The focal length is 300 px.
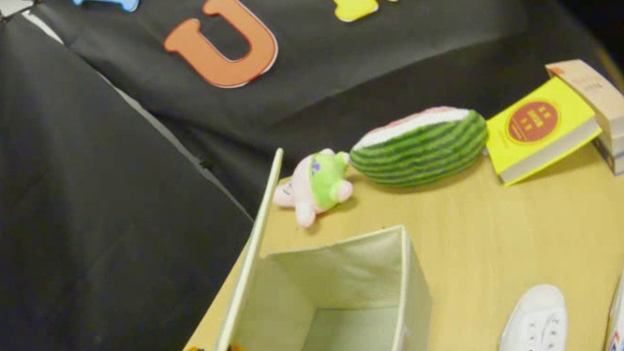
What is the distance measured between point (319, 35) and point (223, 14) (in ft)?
0.86

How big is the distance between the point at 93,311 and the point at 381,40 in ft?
4.39

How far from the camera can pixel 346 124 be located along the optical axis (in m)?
0.85

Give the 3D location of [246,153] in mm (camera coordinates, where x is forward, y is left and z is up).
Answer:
(1013, 217, 85)

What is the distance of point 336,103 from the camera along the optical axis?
0.82 meters

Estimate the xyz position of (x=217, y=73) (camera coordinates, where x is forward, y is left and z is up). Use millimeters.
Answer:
(828, 252, 359)

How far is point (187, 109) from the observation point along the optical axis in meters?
0.91

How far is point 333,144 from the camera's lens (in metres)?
0.91

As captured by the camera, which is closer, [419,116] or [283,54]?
[419,116]

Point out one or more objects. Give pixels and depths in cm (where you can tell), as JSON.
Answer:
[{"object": "watermelon-shaped cushion", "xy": [422, 146], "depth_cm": 55.7}, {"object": "small plush toy", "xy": [317, 184], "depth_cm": 69.3}, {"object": "wooden table", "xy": [495, 242]}, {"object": "beige fabric box", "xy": [354, 327], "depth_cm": 40.9}]

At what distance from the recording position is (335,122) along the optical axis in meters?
0.86

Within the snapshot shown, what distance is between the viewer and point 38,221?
0.68 meters

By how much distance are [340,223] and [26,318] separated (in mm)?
1115

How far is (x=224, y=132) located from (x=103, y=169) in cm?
44.7

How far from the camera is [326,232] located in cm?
70.6

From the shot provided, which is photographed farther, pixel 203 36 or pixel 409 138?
pixel 203 36

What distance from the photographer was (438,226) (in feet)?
1.74

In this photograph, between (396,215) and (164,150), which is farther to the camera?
(164,150)
